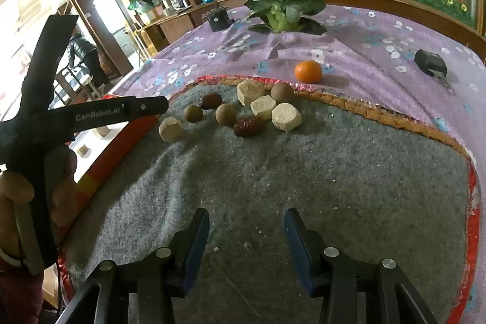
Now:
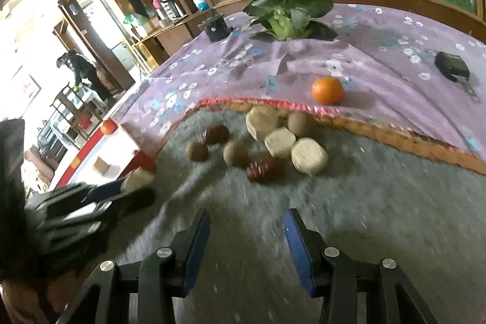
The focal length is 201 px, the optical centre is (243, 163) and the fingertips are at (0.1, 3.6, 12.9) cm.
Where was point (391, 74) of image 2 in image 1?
[369, 64]
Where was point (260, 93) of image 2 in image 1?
[252, 72]
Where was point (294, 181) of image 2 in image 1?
[272, 136]
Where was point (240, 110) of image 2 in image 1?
[233, 84]
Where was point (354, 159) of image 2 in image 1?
[325, 123]
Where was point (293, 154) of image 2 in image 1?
[273, 113]
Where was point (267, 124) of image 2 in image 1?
[254, 93]
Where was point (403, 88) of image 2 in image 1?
[378, 75]
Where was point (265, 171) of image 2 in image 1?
[249, 124]
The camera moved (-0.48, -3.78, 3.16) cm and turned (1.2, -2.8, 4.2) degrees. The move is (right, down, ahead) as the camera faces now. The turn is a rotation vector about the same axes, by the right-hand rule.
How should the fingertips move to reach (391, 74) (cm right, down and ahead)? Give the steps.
In image 1: (369, 64)
Lens distortion: too large to triangulate
Depth ~ 15.8 cm
Right of the camera ~ 16.0 cm
Down from the camera ~ -9.6 cm
Offset = (right, down, depth) - fingertips = (16.0, -9.6, 15.8) - (0.1, 3.6, 12.9) = (15.9, -13.2, 2.9) cm
Between the fingers? no
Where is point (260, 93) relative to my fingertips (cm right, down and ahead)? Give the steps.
In image 1: (252, 72)
Lens distortion: too large to triangulate
Depth ~ 23.2 cm
Right of the camera ~ 2.0 cm
Down from the camera ~ -8.5 cm
Offset = (right, down, depth) - fingertips = (2.0, -8.5, 23.2) - (0.1, 3.6, 12.9) = (1.9, -12.1, 10.3) cm
Between the fingers? no
